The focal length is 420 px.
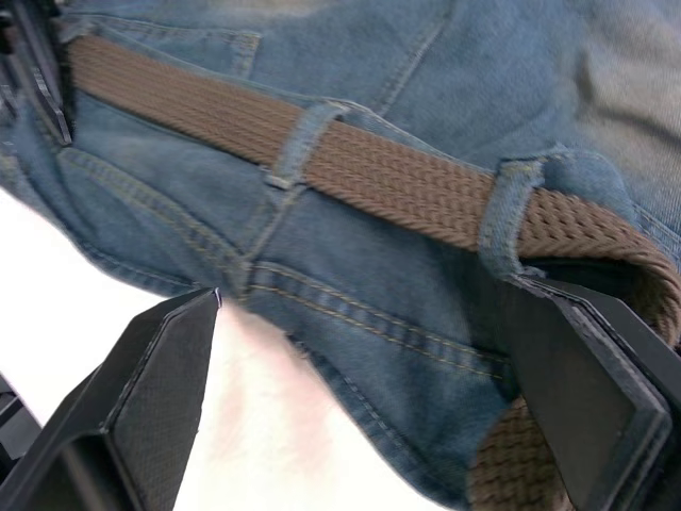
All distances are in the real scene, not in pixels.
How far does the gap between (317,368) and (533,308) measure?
0.228ft

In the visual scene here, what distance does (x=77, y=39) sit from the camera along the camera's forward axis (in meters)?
0.226

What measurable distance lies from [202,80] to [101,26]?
0.094 meters

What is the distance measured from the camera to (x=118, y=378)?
0.207ft

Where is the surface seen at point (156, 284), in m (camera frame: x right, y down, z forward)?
(-0.076, 0.014, 0.173)

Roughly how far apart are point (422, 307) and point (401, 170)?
1.57 inches

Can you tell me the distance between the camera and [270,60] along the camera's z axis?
0.663 feet

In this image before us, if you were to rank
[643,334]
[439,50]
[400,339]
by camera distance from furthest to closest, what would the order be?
1. [439,50]
2. [400,339]
3. [643,334]

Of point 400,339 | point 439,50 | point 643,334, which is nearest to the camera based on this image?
point 643,334

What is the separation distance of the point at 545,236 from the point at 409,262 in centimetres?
4.1

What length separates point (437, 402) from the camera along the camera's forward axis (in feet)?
0.391

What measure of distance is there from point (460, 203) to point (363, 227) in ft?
0.107

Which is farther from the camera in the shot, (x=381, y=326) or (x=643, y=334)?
(x=381, y=326)

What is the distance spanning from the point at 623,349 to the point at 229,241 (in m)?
0.115

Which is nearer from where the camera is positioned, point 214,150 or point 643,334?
point 643,334

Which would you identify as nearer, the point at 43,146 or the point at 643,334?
the point at 643,334

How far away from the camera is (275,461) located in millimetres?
165

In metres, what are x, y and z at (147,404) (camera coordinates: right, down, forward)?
(-0.031, 0.024, 0.066)

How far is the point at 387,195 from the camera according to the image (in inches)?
4.54

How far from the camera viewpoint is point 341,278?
12.6 centimetres

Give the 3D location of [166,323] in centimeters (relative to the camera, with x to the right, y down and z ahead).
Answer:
(-3.2, 1.3, 7.6)

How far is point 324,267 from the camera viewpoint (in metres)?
0.127

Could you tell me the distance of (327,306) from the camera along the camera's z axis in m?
0.124
